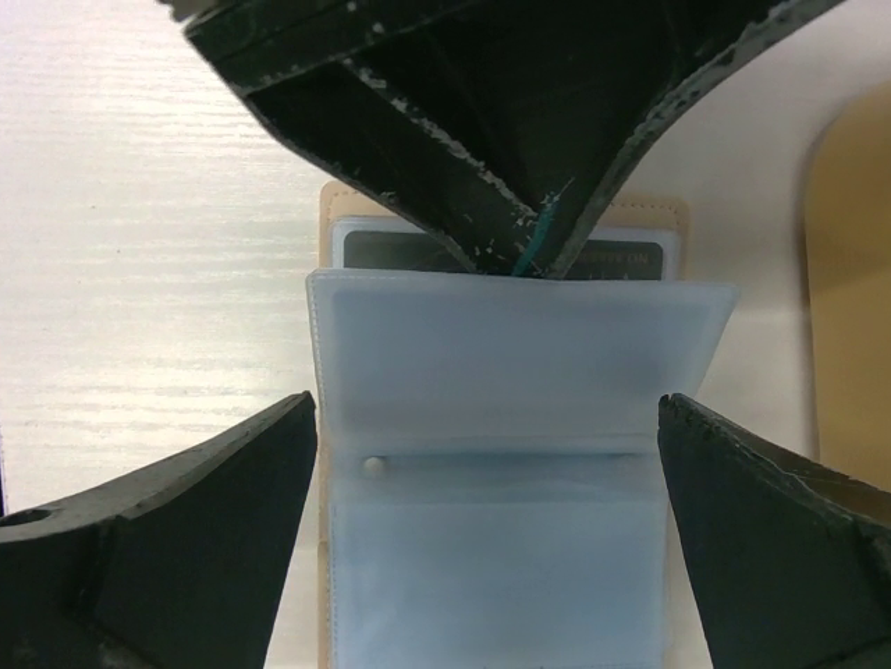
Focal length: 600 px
Input: In which direction and by how much should the end effector translate sideways to align with the black card at column 610, row 258? Use a full sentence.
Output: The arm's lateral step to align the jaws with the black card at column 610, row 258 is 34 mm right.
Input: How far must you still advance to be level with the card holder at column 496, row 377? Use a full sentence.
Output: The fingertips would draw even with the card holder at column 496, row 377 after a forward move of 8 mm.
Input: What's the camera's distance to the black card at column 610, row 258? Use a full sentence.
Output: Looking through the camera, the black card at column 610, row 258 is about 165 mm away.
